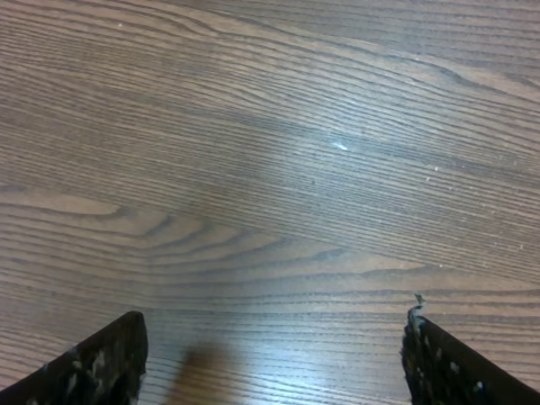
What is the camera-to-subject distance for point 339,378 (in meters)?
0.308

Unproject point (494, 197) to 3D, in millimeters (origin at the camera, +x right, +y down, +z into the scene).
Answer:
(184, -4, 293)

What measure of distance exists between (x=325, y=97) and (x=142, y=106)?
0.474 feet

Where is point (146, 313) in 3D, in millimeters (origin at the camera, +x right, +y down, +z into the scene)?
(-102, 92, 304)

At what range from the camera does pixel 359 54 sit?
28.4 centimetres

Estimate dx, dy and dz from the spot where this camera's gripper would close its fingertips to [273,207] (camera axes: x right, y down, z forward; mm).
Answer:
(2, -30, 200)

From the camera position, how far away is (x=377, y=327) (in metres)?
0.304

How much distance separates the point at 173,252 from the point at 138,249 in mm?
28

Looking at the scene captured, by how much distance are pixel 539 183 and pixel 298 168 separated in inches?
7.81

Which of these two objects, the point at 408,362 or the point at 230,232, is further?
the point at 230,232

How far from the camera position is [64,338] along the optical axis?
1.005 feet

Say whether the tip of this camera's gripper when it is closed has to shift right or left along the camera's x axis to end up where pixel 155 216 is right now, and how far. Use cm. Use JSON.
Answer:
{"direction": "left", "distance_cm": 9.3}

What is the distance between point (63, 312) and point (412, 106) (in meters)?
0.330

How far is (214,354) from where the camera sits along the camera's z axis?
30.7 cm

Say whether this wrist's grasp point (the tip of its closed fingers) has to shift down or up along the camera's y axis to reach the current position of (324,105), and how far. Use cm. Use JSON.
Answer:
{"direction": "up", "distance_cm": 11.1}

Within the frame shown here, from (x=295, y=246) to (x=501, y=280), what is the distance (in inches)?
6.92

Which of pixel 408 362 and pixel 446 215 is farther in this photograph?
pixel 446 215

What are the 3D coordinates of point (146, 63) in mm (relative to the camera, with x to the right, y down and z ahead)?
(-96, -108, 286)

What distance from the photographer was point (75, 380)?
0.065m

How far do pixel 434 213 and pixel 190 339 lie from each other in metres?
0.227

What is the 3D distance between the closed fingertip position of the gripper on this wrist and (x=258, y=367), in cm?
23.8

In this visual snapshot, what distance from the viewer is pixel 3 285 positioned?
0.992ft

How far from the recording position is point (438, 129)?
289 mm

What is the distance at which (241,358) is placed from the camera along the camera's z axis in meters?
0.307

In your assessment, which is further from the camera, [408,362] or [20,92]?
[20,92]
